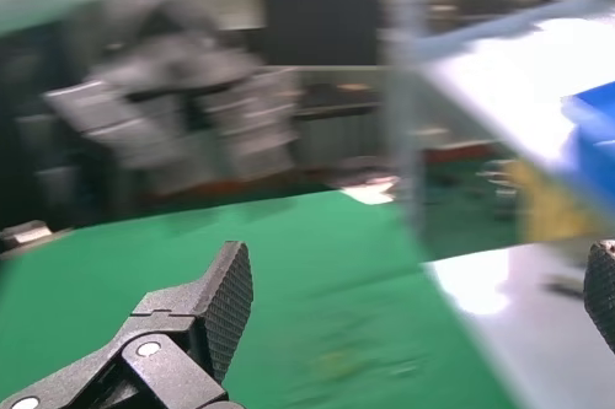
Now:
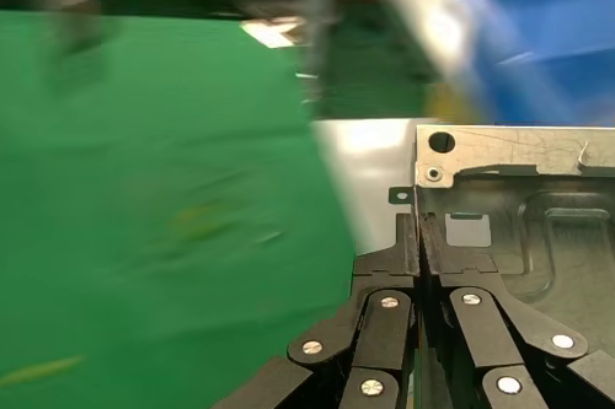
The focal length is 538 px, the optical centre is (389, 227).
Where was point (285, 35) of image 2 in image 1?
[383, 193]
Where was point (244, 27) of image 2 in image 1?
[345, 192]
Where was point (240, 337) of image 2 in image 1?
out of view
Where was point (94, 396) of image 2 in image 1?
out of view
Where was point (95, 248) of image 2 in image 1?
out of view
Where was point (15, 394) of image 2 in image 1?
out of view
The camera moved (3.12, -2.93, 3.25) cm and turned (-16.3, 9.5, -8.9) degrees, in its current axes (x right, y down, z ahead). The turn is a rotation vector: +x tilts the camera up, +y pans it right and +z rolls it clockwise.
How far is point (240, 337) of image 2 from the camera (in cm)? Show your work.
Match in image 1: out of view, so can't triangulate
Depth by eye ≈ 48.8 cm
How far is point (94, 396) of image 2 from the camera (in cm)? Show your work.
Match in image 1: out of view, so can't triangulate
Depth by eye ≈ 43.1 cm
